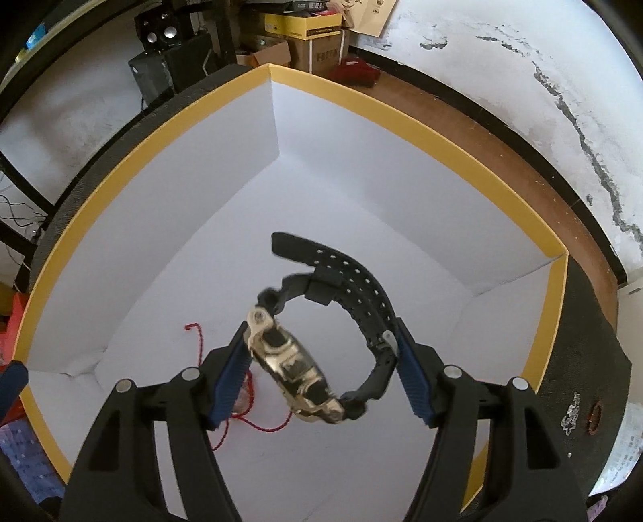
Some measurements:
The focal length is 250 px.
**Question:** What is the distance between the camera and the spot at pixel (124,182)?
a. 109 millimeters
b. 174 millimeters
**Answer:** a.

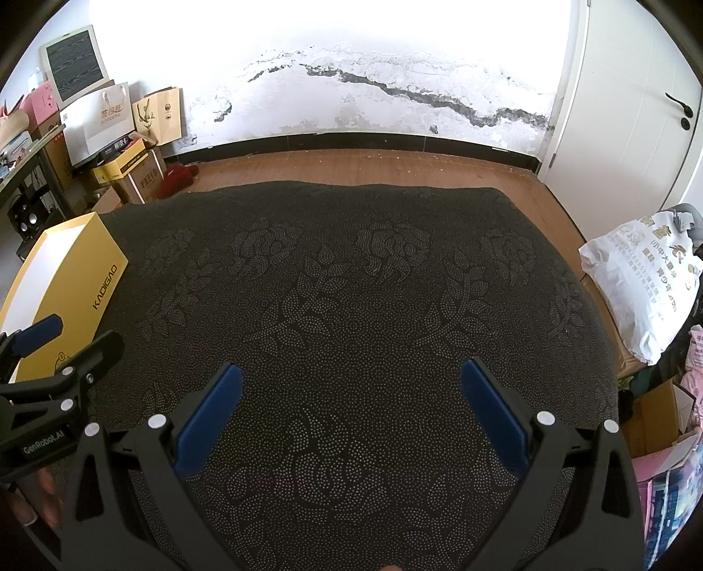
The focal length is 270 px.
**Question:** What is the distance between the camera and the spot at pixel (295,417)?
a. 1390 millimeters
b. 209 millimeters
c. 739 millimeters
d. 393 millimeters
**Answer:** b.

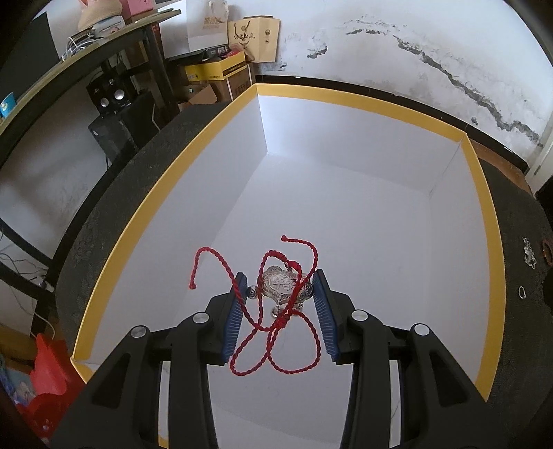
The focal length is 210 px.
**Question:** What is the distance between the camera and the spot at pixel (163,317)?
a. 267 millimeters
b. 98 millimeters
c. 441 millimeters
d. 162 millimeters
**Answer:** d.

